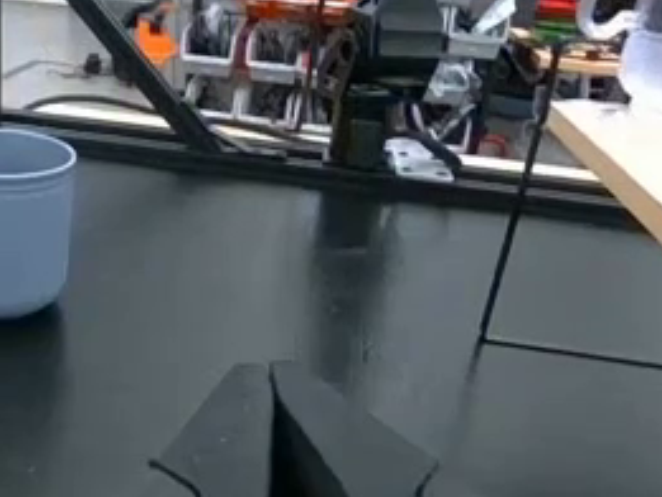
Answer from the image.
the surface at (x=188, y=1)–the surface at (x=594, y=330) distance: 84.3 inches
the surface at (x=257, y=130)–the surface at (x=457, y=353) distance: 16.0 inches
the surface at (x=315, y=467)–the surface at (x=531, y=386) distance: 15.9 inches
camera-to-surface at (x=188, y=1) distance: 96.2 inches
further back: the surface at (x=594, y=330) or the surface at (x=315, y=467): the surface at (x=594, y=330)
